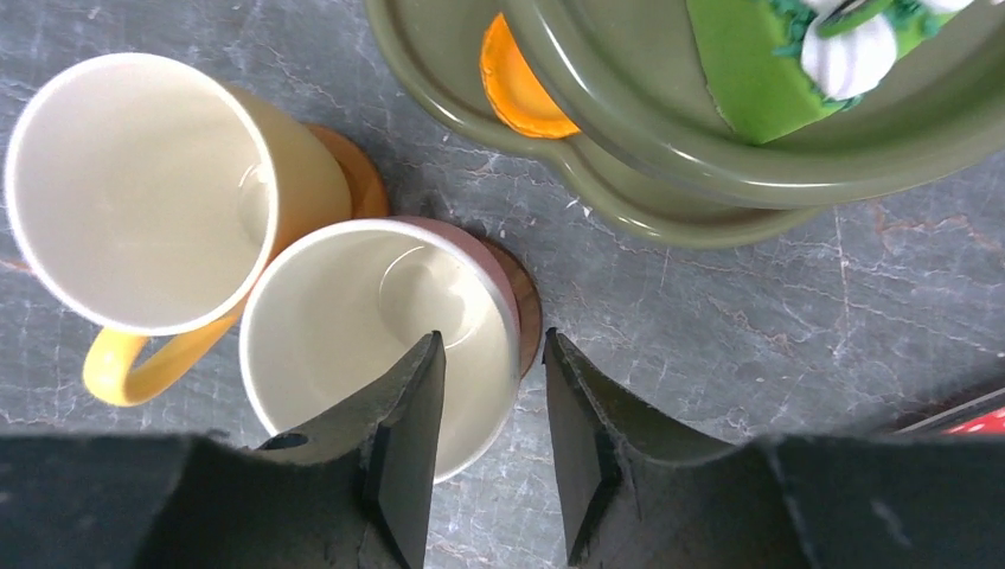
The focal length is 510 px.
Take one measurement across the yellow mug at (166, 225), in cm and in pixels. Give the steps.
Real size ≈ 8.2 cm
Endpoints: (39, 91), (242, 305)
Size in pixels = √((242 − 39)² + (305 − 91)²) = 295 px
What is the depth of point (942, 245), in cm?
24.1
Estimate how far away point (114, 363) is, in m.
0.162
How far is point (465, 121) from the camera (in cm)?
23.1
